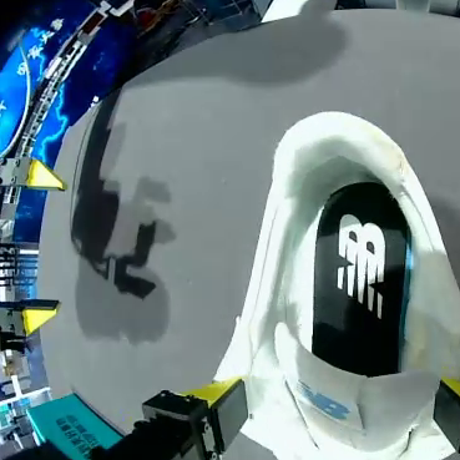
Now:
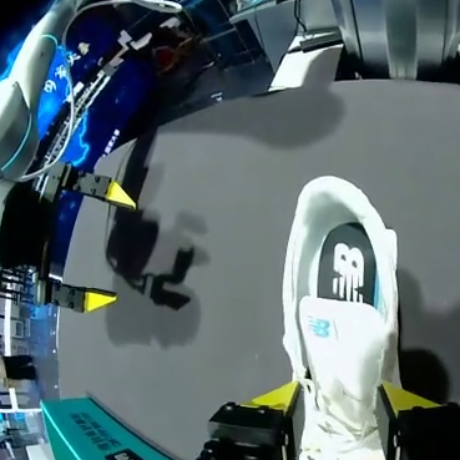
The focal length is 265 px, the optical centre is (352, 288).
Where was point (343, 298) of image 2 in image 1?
[353, 298]
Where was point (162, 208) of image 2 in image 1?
[123, 176]
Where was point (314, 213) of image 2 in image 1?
[309, 174]
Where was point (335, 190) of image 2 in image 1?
[349, 134]
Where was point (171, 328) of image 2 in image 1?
[139, 320]
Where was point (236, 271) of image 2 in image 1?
[206, 249]
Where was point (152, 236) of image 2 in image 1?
[114, 209]
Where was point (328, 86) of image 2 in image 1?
[326, 15]
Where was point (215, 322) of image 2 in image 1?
[185, 315]
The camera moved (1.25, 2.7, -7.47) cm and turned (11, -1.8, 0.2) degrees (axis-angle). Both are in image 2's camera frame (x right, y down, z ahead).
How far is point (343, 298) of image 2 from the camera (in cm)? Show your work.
Same point in image 1: (353, 298)
Lens distortion: small
With the camera's turn undone = (353, 298) rotated by (-11, 1.8, -0.2) degrees = (362, 350)
Shift in y = 350 − 298 = 52 px
Pixels from centre = 350 − 288 = 62 px
Depth = (focal length × move down − pixels from centre × move ahead) / shift = (265 × 2.7 − 62 × (-7.47)) / 52 = (715.5 − (-463.14)) / 52 = 1178.64 / 52 = 22.7 cm
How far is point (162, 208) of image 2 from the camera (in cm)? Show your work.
Same point in image 1: (123, 176)
Lens distortion: too large to triangulate
Depth ≈ 33.7 cm
